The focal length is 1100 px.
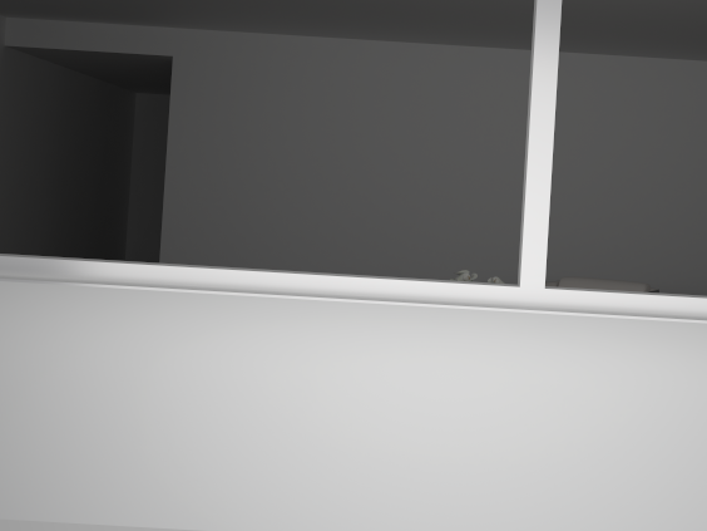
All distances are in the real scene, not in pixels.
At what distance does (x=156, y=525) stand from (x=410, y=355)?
1.06 metres

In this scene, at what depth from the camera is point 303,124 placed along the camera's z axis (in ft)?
30.3

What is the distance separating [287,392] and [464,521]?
2.50 ft

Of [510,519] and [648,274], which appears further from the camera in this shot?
[648,274]

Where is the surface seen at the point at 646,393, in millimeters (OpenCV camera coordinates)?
(1021, 448, 3821)

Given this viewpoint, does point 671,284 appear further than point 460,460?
Yes

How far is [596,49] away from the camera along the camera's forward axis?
345 inches

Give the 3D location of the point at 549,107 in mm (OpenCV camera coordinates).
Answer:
(627, -505, 3478)

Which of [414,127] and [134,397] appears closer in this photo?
[134,397]

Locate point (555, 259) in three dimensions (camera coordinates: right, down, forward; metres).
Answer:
(1.69, -0.05, 9.13)

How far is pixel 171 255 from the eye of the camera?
9.38 meters

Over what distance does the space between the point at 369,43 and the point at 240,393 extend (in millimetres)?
5726

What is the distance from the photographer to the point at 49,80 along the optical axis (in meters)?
10.5

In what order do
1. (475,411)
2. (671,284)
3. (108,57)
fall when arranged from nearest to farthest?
(475,411)
(671,284)
(108,57)

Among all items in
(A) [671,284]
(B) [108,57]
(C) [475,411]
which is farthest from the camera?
(B) [108,57]

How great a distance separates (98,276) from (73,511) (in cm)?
91

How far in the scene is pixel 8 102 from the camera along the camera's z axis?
377 inches

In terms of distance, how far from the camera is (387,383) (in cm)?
389

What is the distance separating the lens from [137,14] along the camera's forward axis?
868cm

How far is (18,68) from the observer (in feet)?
31.9

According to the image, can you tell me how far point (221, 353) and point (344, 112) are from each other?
552 cm

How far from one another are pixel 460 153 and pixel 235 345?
5515mm

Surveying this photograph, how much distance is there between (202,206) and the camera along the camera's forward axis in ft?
30.6
